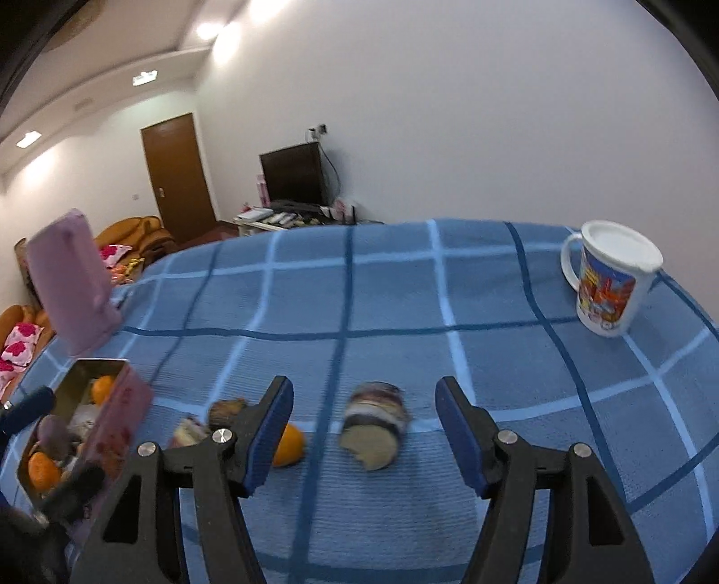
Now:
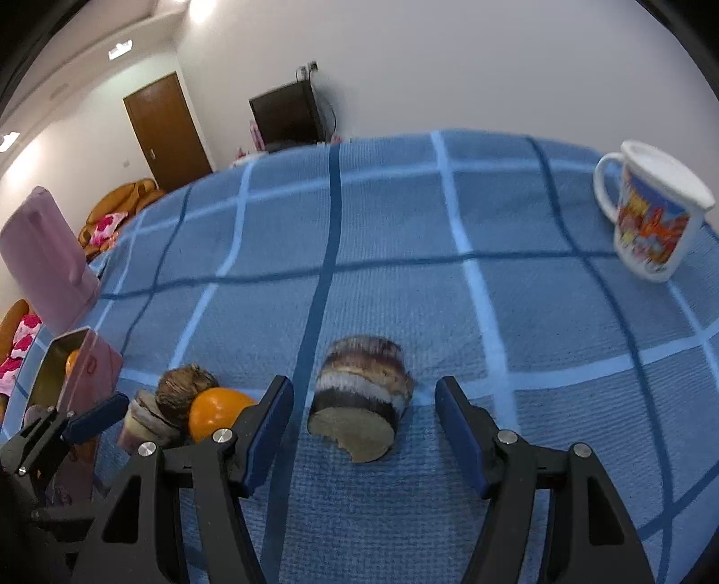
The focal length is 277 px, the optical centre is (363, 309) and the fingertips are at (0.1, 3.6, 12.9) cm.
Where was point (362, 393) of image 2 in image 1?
[376, 416]
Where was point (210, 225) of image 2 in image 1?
[238, 283]
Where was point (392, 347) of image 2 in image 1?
[396, 390]
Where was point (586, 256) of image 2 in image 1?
[549, 323]
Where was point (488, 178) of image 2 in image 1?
[472, 262]
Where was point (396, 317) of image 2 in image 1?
[396, 372]
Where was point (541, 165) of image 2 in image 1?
[517, 248]
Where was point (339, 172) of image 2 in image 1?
[353, 253]
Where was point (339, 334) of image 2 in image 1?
[355, 383]
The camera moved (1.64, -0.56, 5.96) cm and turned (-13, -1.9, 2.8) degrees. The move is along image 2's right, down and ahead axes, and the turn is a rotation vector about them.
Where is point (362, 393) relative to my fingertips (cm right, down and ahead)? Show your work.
Same point in image 1: (376, 416)
Lens distortion: too large to triangulate
Estimated depth ≈ 10.0 cm
Right of the camera = (x - centre x) * depth / focal length = (362 - 363) * 10.0 / 277 = 0.0 cm
Down from the camera = (y - centre y) * depth / focal length = (393 - 309) * 10.0 / 277 = 3.0 cm
From the fingertips = (right, down, depth) - fingertips = (0.0, 3.0, 10.0) - (0.1, 3.6, 12.9) = (-0.1, -0.6, -2.9) cm
Between the fingers? maybe
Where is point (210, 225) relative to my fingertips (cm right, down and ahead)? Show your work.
Same point in image 1: (238, 283)
Lens distortion: too large to triangulate
Estimated depth ≈ 26.8 cm
Right of the camera ≈ -17.4 cm
Down from the camera ≈ -9.6 cm
From the fingertips = (right, down, depth) - fingertips = (-17.4, -9.6, 26.8) - (0.1, 3.6, 12.9) = (-17.5, -13.2, 13.9) cm
Between the fingers? no
